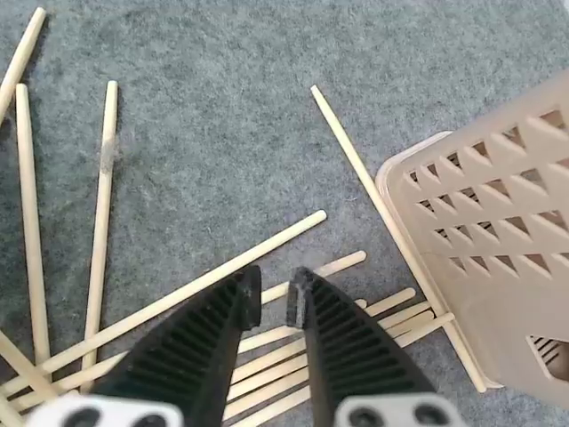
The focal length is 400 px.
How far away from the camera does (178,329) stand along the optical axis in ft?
0.325

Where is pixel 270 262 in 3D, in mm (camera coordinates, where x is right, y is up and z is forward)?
(-11, -25, 205)

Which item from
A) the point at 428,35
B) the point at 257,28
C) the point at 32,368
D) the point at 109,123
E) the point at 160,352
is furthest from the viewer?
the point at 428,35

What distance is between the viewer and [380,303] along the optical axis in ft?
0.707

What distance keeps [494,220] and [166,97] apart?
162 millimetres

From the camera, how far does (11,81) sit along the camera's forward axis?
0.181 meters

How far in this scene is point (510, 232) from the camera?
0.506ft

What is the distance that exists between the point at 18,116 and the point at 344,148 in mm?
158

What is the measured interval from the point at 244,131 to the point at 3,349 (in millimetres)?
147

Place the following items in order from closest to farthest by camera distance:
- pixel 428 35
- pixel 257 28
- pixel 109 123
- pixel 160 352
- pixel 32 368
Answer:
pixel 160 352, pixel 32 368, pixel 109 123, pixel 257 28, pixel 428 35

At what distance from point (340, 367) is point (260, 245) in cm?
11.6

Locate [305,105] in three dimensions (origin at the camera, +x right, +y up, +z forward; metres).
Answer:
(0.007, 0.060, 0.223)

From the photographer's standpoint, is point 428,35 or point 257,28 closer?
point 257,28

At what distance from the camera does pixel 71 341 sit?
0.584 ft

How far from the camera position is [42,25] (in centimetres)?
19.2

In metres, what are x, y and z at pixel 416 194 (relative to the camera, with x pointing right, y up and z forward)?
(0.061, 0.010, 0.197)

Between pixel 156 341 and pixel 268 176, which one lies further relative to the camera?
pixel 268 176

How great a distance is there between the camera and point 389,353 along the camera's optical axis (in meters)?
0.094

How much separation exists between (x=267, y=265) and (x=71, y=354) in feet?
0.310

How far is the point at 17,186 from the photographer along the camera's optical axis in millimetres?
181

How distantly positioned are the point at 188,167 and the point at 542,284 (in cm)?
16.2

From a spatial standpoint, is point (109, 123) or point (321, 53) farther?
point (321, 53)

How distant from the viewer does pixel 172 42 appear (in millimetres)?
208
